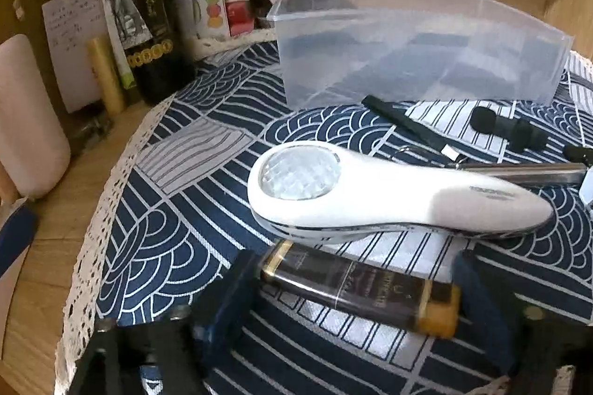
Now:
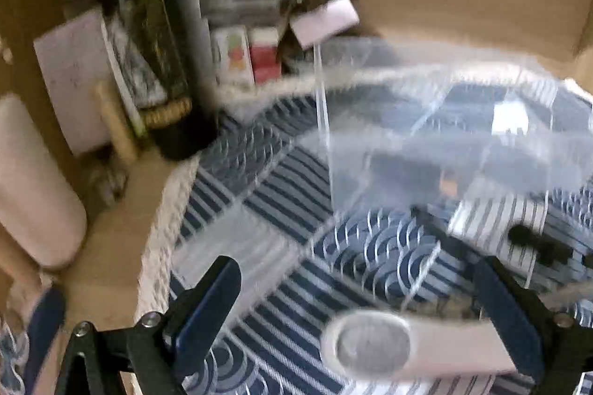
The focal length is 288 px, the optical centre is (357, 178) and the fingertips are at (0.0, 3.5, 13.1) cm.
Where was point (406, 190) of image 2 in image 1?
[362, 92]
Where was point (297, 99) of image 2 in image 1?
[267, 43]
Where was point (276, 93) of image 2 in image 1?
[249, 41]
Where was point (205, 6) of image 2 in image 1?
out of view
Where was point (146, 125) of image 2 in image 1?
[132, 70]
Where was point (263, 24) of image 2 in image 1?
out of view
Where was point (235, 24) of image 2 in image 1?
out of view
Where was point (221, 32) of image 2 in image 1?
out of view
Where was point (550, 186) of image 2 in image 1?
[518, 97]
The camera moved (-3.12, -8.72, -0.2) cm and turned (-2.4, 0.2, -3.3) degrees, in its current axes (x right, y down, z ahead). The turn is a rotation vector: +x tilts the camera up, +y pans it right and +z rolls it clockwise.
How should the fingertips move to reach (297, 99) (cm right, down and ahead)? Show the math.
In image 1: (267, 43)
Lens distortion: too large to triangulate
Estimated depth ≈ 28.9 cm
Right of the camera ≈ -6.2 cm
Down from the camera ≈ -8.3 cm
Offset = (right, down, depth) - fingertips = (-6.2, -8.3, 28.9) - (0.0, 3.5, 13.1) = (-6.2, -11.8, 15.8) cm
Between the fingers? no
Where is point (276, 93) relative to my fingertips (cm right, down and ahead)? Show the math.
In image 1: (249, 41)
Lens distortion: too large to triangulate
Estimated depth ≈ 28.6 cm
Right of the camera ≈ -8.4 cm
Down from the camera ≈ -8.9 cm
Offset = (right, down, depth) - fingertips = (-8.4, -8.9, 28.6) - (0.0, 3.5, 13.1) = (-8.4, -12.4, 15.5) cm
Between the fingers? no
